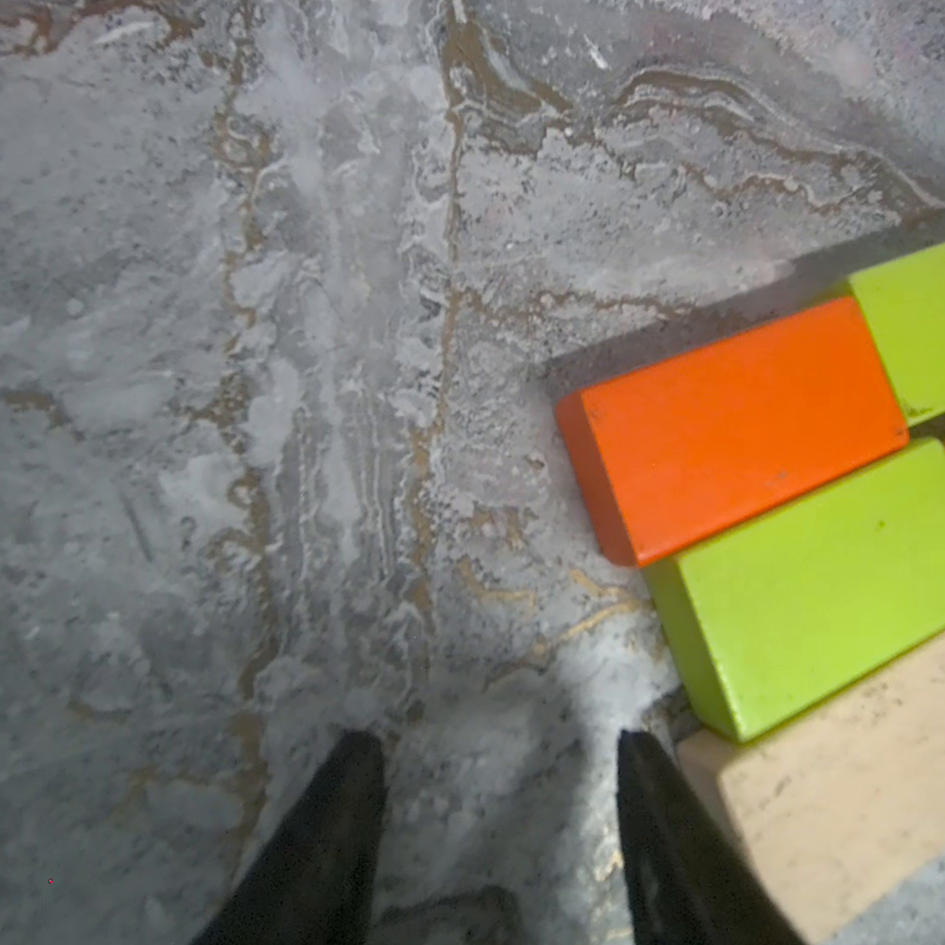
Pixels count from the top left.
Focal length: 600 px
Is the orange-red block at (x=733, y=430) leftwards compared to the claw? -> no
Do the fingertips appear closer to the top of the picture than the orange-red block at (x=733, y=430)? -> No.
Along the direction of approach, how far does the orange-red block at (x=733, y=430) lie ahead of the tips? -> Looks like 29 millimetres.
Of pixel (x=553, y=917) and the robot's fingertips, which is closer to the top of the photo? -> The robot's fingertips are nearer the top of the photo than pixel (x=553, y=917).
